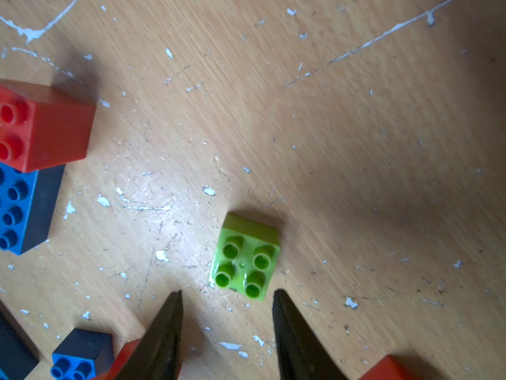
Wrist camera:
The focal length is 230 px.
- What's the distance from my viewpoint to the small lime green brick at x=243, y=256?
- That's 4.7 in.
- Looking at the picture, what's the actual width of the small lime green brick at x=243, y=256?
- Around 1.2 in across.
